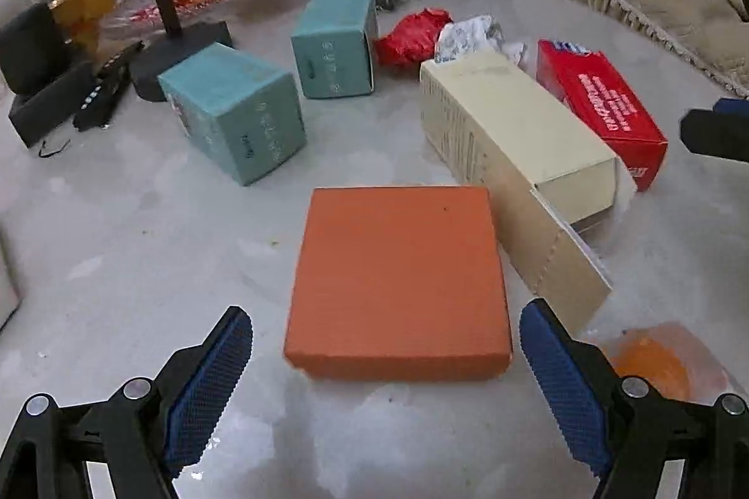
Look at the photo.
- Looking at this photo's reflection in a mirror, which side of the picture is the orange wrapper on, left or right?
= left
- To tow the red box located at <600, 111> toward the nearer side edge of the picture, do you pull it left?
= no
